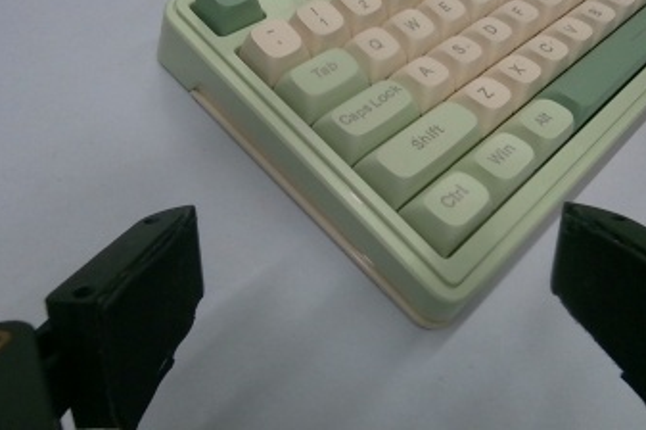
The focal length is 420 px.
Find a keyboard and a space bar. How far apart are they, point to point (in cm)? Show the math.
Keyboard: pixel (428, 93), depth ~ 13.5 cm
Space bar: pixel (585, 87), depth ~ 14.4 cm
Difference across the image ~ 5.7 cm
Depth difference = 14.4 - 13.5 = 0.9 cm
Straight-line distance = sqrt(difference across the image**2 + depth difference**2) = sqrt(5.7**2 + 0.9**2) = 5.8 cm
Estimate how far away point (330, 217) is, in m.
0.130
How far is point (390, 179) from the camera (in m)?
0.117
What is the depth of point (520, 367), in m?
0.120
